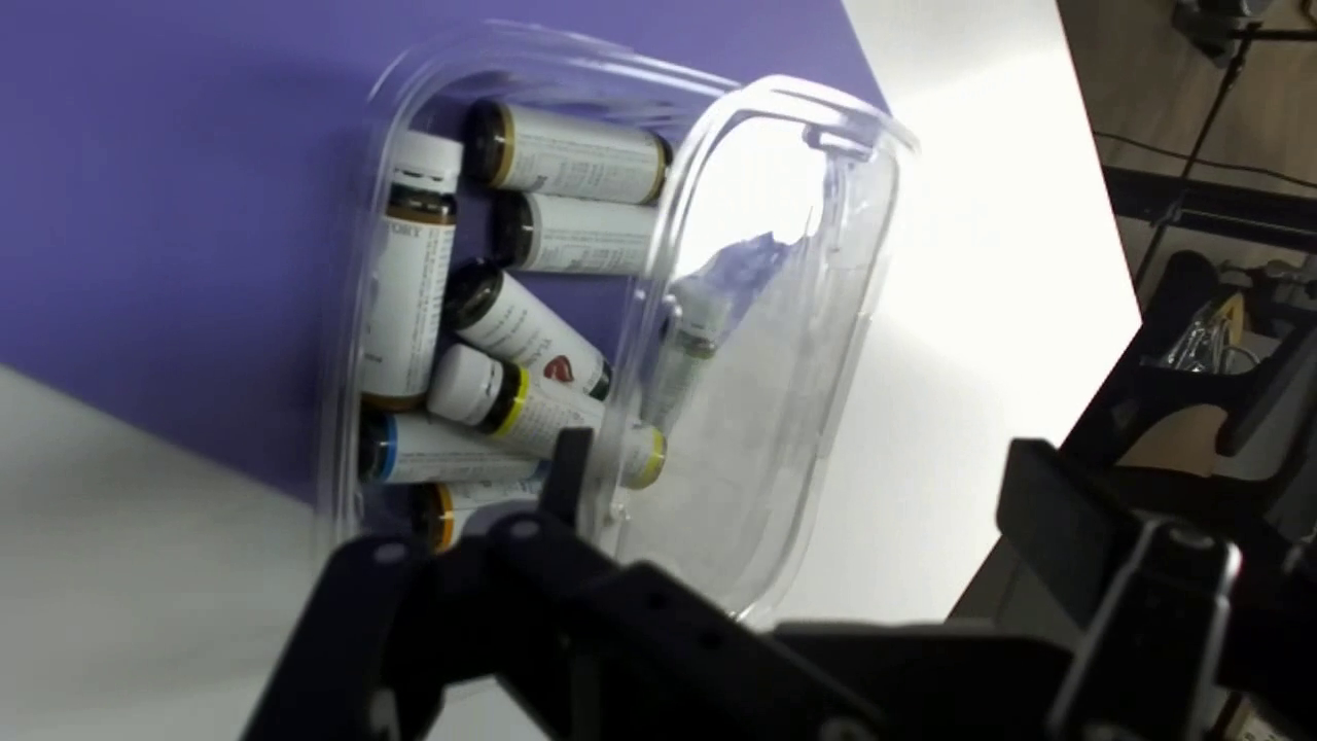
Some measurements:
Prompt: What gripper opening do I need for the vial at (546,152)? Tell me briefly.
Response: Around 2.3 cm across.

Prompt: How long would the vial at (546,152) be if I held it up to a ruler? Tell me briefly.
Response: That's around 6.3 cm.

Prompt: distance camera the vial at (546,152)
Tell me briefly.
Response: The depth is 21.6 cm.

